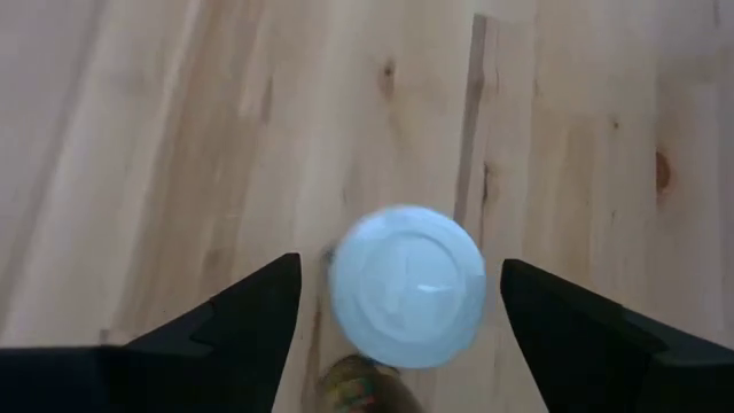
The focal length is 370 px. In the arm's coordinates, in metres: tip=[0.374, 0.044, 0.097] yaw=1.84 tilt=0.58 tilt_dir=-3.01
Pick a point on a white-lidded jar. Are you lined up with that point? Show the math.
White-lidded jar: at (407, 282)
Spot straight below the gripper: (404, 272)
Error right in the image ≈ 0.000 m
Error up in the image ≈ -0.003 m
Image right, in the arm's axes = (cos(yaw), sin(yaw)) = (cos(1.84), sin(1.84)) = (-0.266, 0.964)
Image up, in the arm's axes = (-sin(yaw), cos(yaw)) = (-0.964, -0.266)
Move = error right × image right + error up × image up = 0.000 × (-0.266, 0.964) + (-0.003) × (-0.964, -0.266) = (0.003, 0.001) m
Target = tip + move = (0.374, 0.044) + (0.003, 0.001) = (0.377, 0.045) m
Distance to move = √(0.003² + 0.001²) = 0.003 m
Lined up (within 0.02 m)? 0.003 < 0.02, so yes
